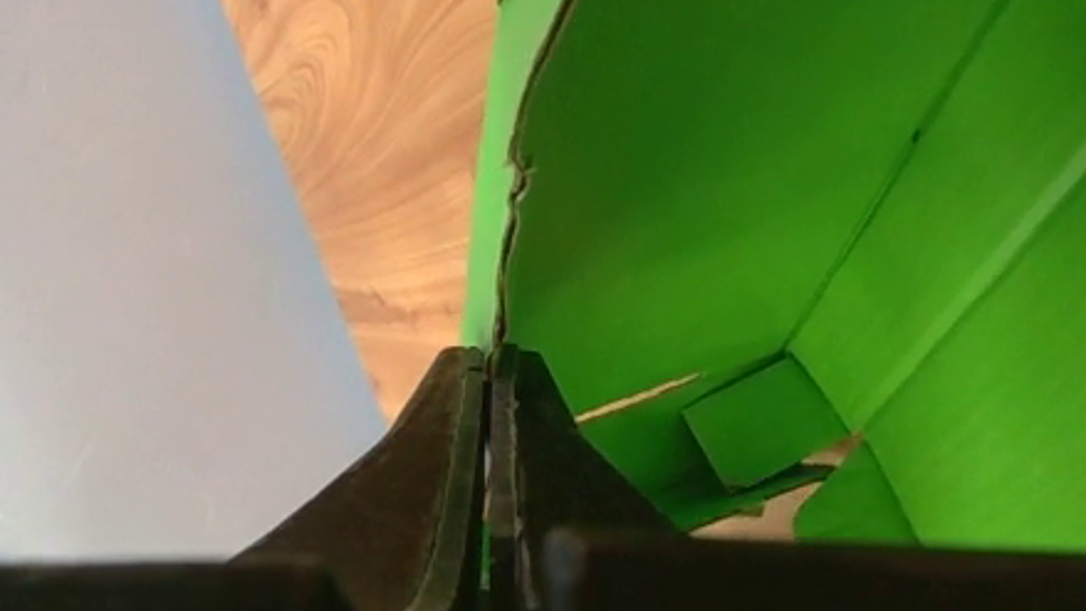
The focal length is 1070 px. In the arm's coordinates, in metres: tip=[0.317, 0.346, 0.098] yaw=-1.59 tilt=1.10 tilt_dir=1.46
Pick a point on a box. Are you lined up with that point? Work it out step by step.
Box: at (1017, 209)
Spot straight below the gripper: (851, 214)
Gap right in the image ~ 0.018 m
Gap up in the image ~ 0.011 m
Image right, in the arm's axes = (cos(yaw), sin(yaw)) = (cos(-1.59), sin(-1.59)) = (-0.019, -1.000)
Image up, in the arm's axes = (-sin(yaw), cos(yaw)) = (1.000, -0.019)
Move = gap right * image right + gap up * image up = 0.018 * (-0.019, -1.000) + 0.011 * (1.000, -0.019) = (0.011, -0.018) m
Target = tip + move = (0.317, 0.346) + (0.011, -0.018) = (0.328, 0.328) m
Length of the move = sqrt(0.011**2 + (-0.018)**2) = 0.021 m
Lined up (within 0.02 m)? 0.021 >= 0.02, so no
